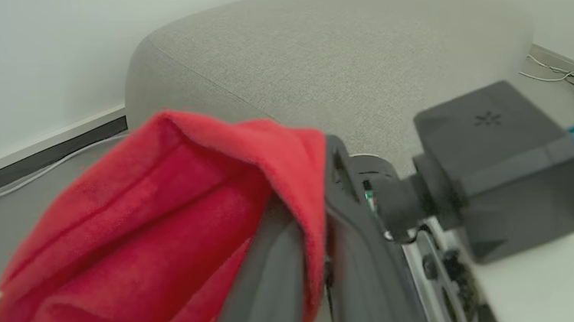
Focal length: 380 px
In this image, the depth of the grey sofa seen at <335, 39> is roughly 22.9 inches.
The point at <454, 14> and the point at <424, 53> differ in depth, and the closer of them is the point at <424, 53>.
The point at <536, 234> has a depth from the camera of 3.4 inches.
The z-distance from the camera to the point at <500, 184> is 3.0 inches.
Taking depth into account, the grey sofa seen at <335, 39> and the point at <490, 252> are 21.2 inches apart.
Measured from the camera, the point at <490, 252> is 3.5 inches away.
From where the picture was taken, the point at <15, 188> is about 25.9 inches away.
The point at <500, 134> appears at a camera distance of 3.2 inches.
